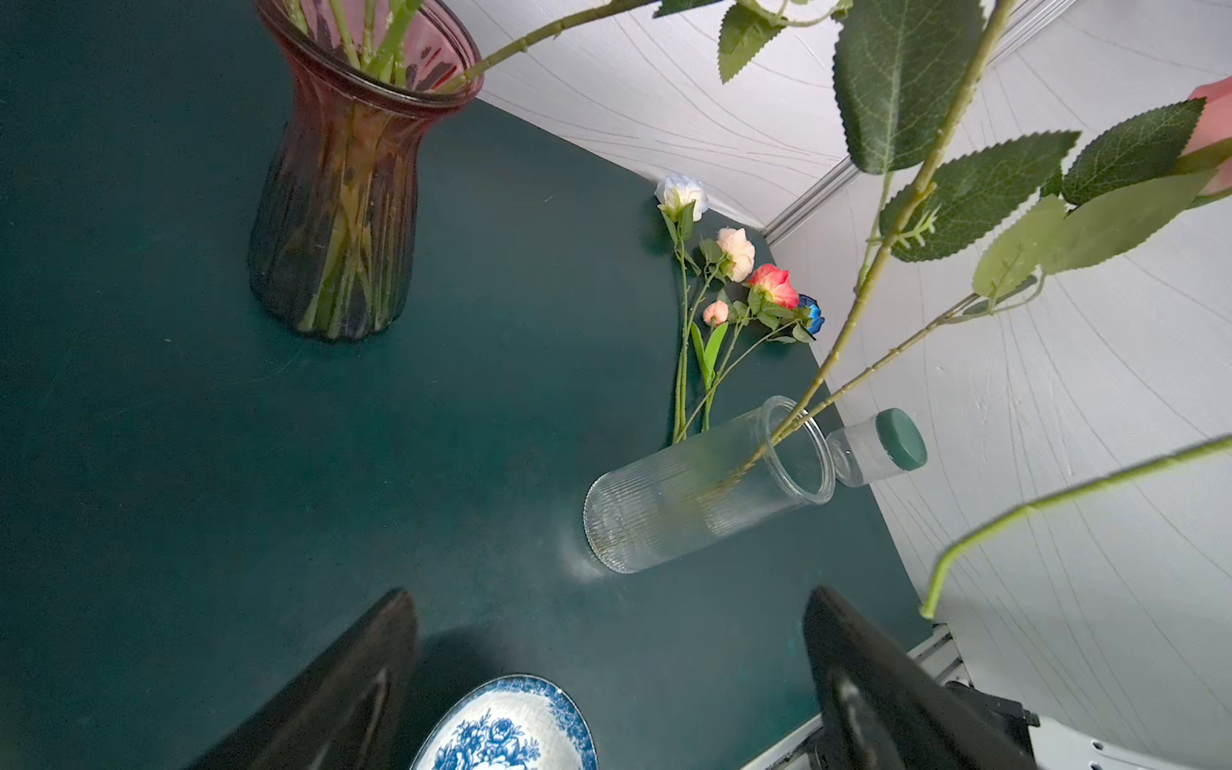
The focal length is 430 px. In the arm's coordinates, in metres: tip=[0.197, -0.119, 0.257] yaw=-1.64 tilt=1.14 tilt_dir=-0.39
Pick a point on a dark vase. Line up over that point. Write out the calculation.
Dark vase: at (331, 242)
Going straight down, the gripper lands at: (385, 651)
Gap right in the picture ≈ -0.100 m
Gap up in the picture ≈ 0.201 m
Picture right, in the arm's axes = (cos(yaw), sin(yaw)) = (cos(-1.64), sin(-1.64)) = (-0.069, -0.998)
Picture up, in the arm's axes = (-sin(yaw), cos(yaw)) = (0.998, -0.069)
Move = gap right × picture right + gap up × picture up = -0.100 × (-0.069, -0.998) + 0.201 × (0.998, -0.069) = (0.207, 0.086) m
Target = tip + move = (0.197, -0.119) + (0.207, 0.086) = (0.404, -0.033) m
Distance to move = √(0.207² + 0.086²) = 0.224 m
Lined up before the move (within 0.02 m)? 0.224 ≥ 0.02, so no
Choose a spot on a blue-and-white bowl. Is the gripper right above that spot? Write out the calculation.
Blue-and-white bowl: at (515, 726)
Going straight down, the gripper lands at: (385, 651)
Gap right in the picture ≈ 0.082 m
Gap up in the picture ≈ -0.037 m
Picture right, in the arm's axes = (cos(yaw), sin(yaw)) = (cos(-1.64), sin(-1.64)) = (-0.069, -0.998)
Picture up, in the arm's axes = (-sin(yaw), cos(yaw)) = (0.998, -0.069)
Move = gap right × picture right + gap up × picture up = 0.082 × (-0.069, -0.998) + (-0.037) × (0.998, -0.069) = (-0.043, -0.079) m
Target = tip + move = (0.197, -0.119) + (-0.043, -0.079) = (0.154, -0.198) m
Distance to move = √((-0.043)² + (-0.079)²) = 0.090 m
Lined up (within 0.02 m)? 0.090 ≥ 0.02, so no
